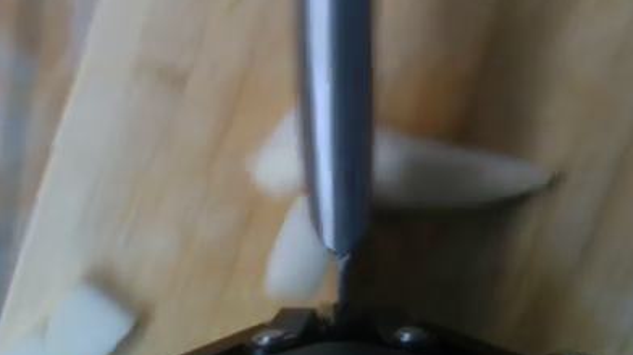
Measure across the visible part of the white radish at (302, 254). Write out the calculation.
Physical size ~ 2.1 cm
Edge pixels: (274, 242), (326, 264)
Apparent size = sqrt((326 - 274)**2 + (264 - 242)**2) = 56 px
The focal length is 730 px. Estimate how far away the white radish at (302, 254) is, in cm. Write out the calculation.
Distance from the camera = focal length * physical size / apparent size = 730 * 2.1 / 56 = 27.4 cm
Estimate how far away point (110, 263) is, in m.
0.276
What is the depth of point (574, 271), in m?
0.274
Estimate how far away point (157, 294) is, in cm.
27.6
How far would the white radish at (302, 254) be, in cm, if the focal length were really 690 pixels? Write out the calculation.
Distance from the camera = focal length * physical size / apparent size = 690 * 2.1 / 56 = 25.9 cm
